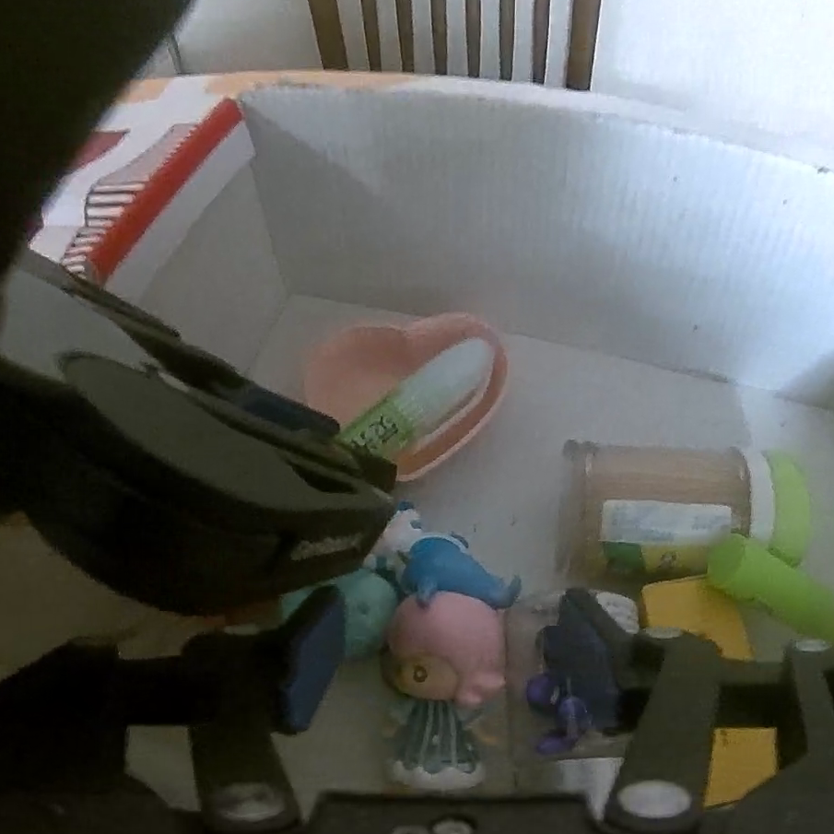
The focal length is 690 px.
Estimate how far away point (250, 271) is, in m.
0.262
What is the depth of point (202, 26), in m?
1.003
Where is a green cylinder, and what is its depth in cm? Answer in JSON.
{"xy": [743, 569], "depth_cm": 18.2}
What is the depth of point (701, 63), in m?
0.922
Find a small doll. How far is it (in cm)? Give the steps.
Position in the image: (446, 649)
Endpoints: (402, 692), (498, 692)
Apparent size = 498 - 402 = 96 px
Real size ≈ 2.7 cm
Distance = focal length × real size / apparent size = 690 × 2.7 / 96 = 19.4 cm
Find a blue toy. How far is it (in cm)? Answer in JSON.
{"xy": [440, 565], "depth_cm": 20.0}
